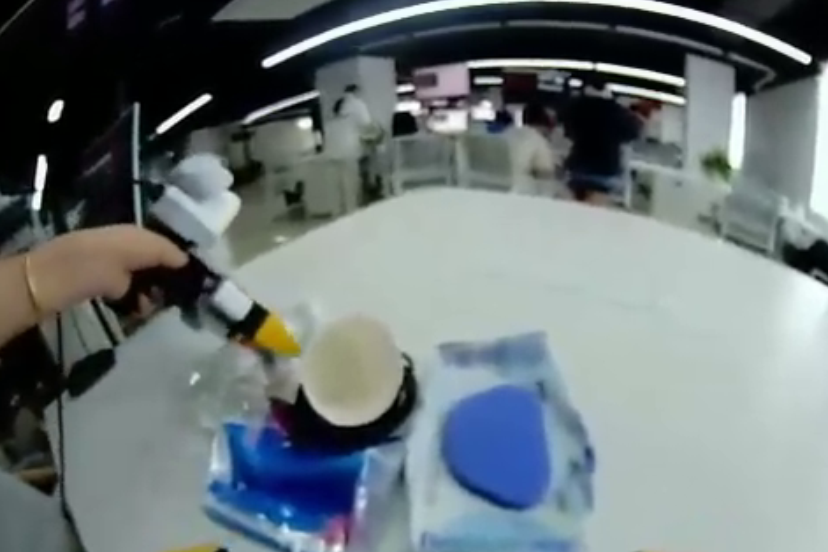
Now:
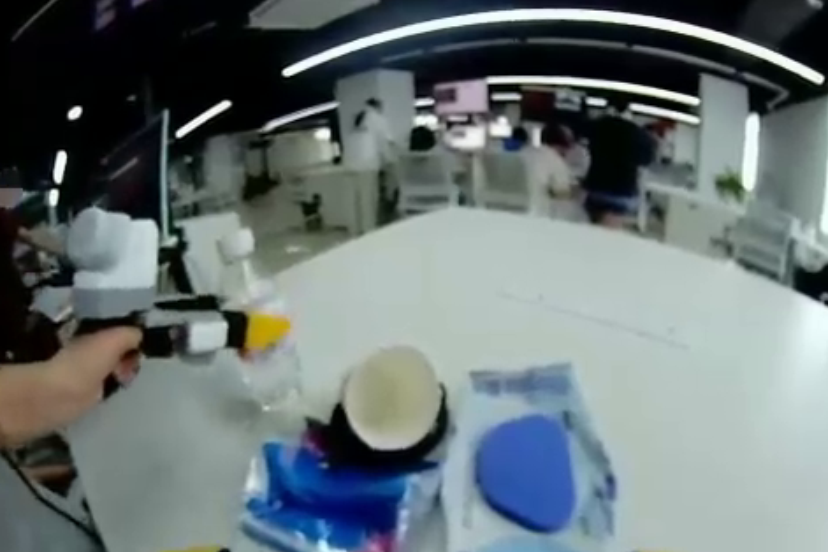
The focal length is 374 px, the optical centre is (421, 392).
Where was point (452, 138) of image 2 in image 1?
[434, 122]
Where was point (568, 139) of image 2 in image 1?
[552, 121]
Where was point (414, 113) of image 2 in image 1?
[395, 99]
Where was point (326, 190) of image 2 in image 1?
[308, 178]
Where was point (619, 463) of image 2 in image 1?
[598, 436]
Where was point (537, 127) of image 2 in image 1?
[519, 109]
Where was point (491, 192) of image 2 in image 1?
[474, 174]
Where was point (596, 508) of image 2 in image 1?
[573, 483]
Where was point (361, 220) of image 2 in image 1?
[344, 207]
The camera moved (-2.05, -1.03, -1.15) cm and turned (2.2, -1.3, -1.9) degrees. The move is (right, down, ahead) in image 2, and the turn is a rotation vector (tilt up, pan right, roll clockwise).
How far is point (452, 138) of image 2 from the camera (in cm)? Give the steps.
Match in image 1: (434, 122)
Lens distortion: too large to triangulate
Depth by eye ≈ 298.5 cm
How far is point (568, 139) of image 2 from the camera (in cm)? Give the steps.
Match in image 1: (552, 121)
Lens distortion: too large to triangulate
Depth by eye ≈ 210.4 cm
